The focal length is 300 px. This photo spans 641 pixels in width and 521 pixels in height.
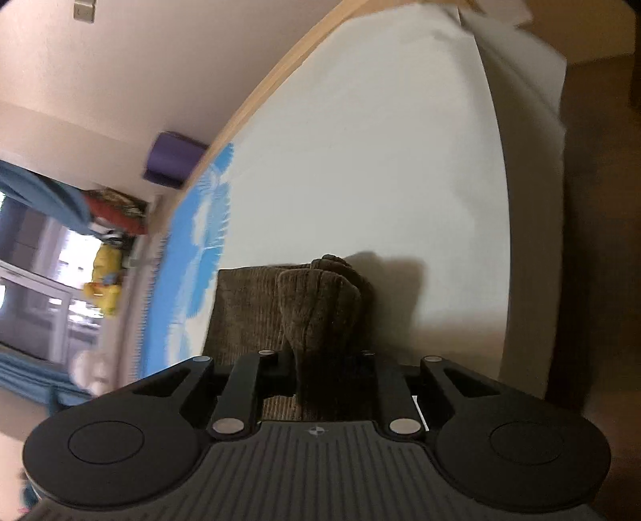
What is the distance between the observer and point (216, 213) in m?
0.467

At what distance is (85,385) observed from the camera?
106.4 cm

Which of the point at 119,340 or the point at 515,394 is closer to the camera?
the point at 515,394

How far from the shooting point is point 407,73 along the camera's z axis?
167mm

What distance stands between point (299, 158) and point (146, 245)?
130.8 centimetres

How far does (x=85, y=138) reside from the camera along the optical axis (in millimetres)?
1063

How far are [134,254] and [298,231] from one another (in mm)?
1350

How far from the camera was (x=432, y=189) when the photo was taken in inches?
5.14

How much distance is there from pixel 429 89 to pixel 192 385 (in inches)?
7.41

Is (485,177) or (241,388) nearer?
(241,388)

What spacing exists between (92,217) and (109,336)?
0.783 m

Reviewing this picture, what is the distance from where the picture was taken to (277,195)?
277 millimetres

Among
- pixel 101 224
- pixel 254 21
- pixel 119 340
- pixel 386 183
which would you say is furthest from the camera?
pixel 101 224

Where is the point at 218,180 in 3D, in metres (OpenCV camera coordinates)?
(-0.191, -0.171, 0.527)

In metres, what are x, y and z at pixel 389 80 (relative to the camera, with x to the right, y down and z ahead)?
(0.052, -0.140, 0.182)

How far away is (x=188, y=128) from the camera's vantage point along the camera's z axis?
3.527 ft

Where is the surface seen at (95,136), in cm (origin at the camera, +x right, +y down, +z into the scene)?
(-115.1, -69.4, 109.1)

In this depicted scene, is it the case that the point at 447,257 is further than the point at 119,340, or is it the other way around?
the point at 119,340

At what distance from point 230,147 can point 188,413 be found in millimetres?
552

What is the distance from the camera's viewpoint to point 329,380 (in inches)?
4.56

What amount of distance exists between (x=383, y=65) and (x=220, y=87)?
910 millimetres

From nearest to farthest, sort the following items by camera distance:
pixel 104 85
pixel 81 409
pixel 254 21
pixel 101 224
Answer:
1. pixel 81 409
2. pixel 254 21
3. pixel 104 85
4. pixel 101 224

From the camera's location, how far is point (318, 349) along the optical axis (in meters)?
0.115
